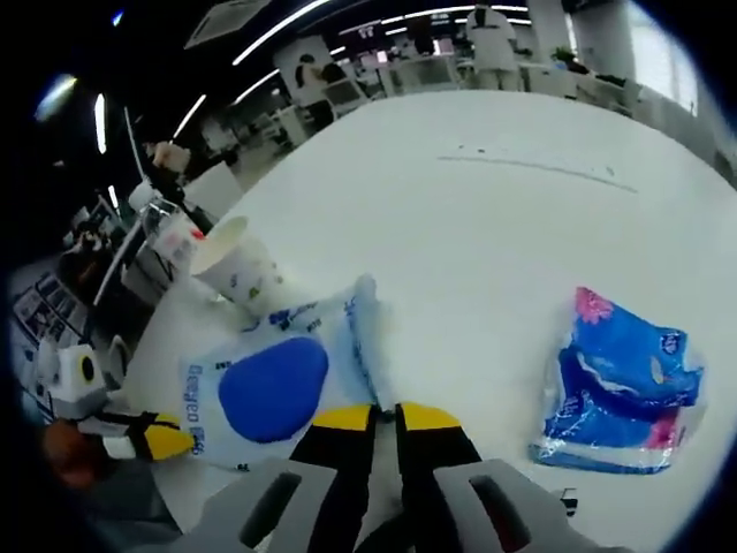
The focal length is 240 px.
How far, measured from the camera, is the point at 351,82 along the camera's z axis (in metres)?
1.786

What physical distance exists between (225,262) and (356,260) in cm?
11.8

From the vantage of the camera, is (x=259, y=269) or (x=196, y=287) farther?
(x=196, y=287)

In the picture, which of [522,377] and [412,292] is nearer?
[522,377]

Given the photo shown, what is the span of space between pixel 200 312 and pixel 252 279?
16.7 centimetres

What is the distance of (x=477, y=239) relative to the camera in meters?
0.199

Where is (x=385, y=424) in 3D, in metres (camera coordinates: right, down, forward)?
(0.003, 0.083, 0.131)

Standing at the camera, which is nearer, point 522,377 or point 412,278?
point 522,377

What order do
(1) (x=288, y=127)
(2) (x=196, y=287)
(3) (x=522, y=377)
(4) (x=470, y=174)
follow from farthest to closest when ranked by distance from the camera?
1. (1) (x=288, y=127)
2. (2) (x=196, y=287)
3. (4) (x=470, y=174)
4. (3) (x=522, y=377)

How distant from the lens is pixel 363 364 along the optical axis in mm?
148

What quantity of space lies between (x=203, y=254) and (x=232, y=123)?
519.2cm

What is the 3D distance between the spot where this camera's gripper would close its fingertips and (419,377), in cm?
2.3

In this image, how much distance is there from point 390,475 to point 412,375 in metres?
0.067

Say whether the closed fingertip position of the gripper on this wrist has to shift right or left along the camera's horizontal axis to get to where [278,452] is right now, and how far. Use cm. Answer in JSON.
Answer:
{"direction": "left", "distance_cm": 8.1}

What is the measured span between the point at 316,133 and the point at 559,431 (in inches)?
153.87

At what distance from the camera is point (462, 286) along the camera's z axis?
0.578 ft

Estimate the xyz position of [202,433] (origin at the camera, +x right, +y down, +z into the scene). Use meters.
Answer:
(-0.159, 0.131, 0.145)

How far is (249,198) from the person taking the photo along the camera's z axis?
46.4 cm

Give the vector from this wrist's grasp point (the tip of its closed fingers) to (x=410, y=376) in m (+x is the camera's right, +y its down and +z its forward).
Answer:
(0.008, 0.001, 0.020)

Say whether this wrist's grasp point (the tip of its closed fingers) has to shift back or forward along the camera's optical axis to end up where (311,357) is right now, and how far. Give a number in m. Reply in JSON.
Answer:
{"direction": "forward", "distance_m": 0.036}

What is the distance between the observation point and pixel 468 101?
19.64 inches

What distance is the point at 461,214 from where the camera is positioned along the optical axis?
0.223 metres

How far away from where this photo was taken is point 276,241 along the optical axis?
299 millimetres

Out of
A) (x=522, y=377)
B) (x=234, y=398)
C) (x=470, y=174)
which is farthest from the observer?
(x=470, y=174)

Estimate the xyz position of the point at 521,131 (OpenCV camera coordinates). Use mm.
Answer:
(253, -279, 316)

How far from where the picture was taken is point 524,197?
0.214 metres

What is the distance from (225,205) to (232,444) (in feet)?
6.159
